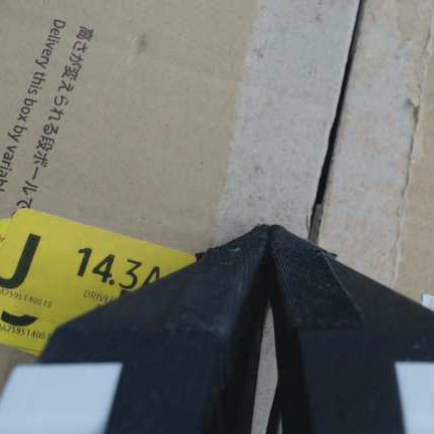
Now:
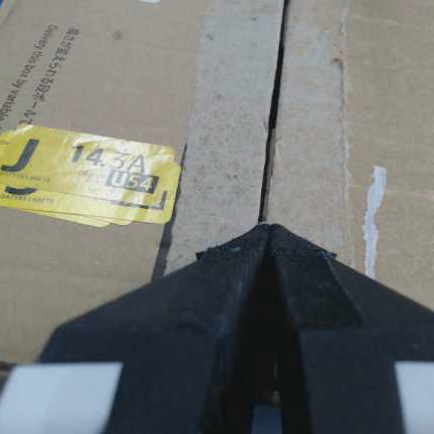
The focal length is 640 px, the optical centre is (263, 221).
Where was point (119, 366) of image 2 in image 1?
on the gripper
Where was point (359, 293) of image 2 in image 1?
on the gripper
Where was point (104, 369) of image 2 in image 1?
on the gripper
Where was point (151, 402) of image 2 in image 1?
on the gripper
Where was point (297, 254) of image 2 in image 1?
on the gripper
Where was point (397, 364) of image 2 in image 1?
on the gripper
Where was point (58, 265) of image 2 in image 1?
out of view
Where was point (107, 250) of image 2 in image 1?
out of view
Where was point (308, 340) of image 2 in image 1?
on the gripper
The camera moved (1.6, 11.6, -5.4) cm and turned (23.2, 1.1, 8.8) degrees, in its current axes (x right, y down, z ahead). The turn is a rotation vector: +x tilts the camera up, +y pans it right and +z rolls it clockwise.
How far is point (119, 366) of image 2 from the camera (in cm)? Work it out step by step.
Same point in image 1: it moves with the camera, so can't triangulate
Depth ≈ 6.9 cm
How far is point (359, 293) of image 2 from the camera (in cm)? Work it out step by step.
Same point in image 1: it moves with the camera, so can't triangulate
Depth ≈ 9.4 cm
